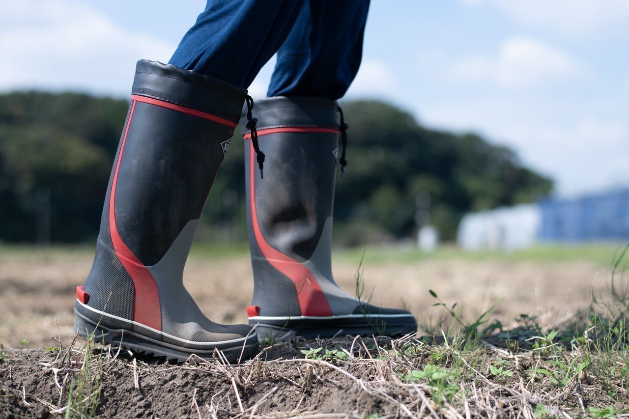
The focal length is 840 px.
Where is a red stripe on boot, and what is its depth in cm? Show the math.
Position in the image: (132, 263)
Edge pixels: (134, 100), (147, 325)
Size in the image = sqrt((147 - 134)^2 + (325 - 100)^2) = 225 px
True size ≈ 32.5 cm
Distance from the camera = focal length * true size / size in the image = 840 * 32.5 / 225 = 121.3 cm
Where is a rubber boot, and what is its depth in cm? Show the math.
Position in the image: (159, 219)
Edge pixels: (145, 352), (177, 68)
Size in the image = sqrt((177 - 145)^2 + (352 - 68)^2) = 286 px
True size ≈ 41.3 cm
Distance from the camera = focal length * true size / size in the image = 840 * 41.3 / 286 = 121.3 cm
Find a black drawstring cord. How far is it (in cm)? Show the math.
Position in the image: (254, 134)
Edge pixels: (246, 95), (263, 178)
Size in the image = sqrt((263 - 246)^2 + (178 - 95)^2) = 85 px
True size ≈ 12.9 cm
Distance from the camera = focal length * true size / size in the image = 840 * 12.9 / 85 = 127.5 cm
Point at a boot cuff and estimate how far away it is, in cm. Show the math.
Position in the image: (188, 89)
Edge pixels: (135, 73), (242, 103)
Size in the image = sqrt((242 - 135)^2 + (103 - 73)^2) = 111 px
True size ≈ 15.9 cm
Distance from the camera = focal length * true size / size in the image = 840 * 15.9 / 111 = 120.3 cm
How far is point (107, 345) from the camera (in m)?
1.221
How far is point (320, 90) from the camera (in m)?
1.451
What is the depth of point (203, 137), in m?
1.222
